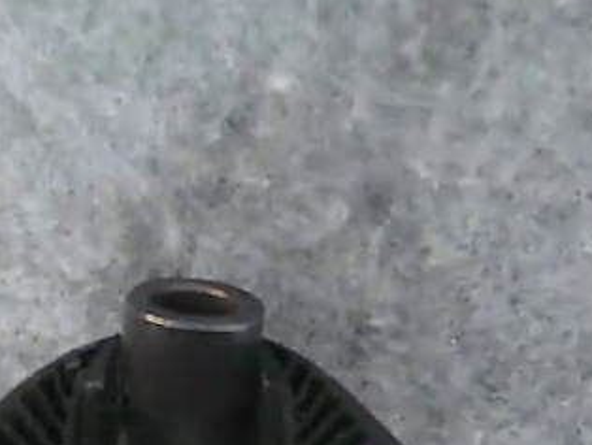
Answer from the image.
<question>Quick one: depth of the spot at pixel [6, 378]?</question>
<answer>Maybe 0.130 metres.</answer>
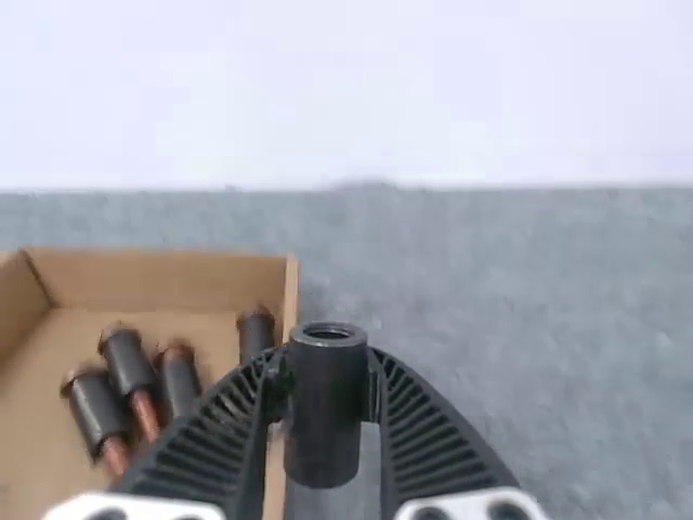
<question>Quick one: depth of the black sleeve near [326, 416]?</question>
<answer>Maybe 0.113 metres.</answer>
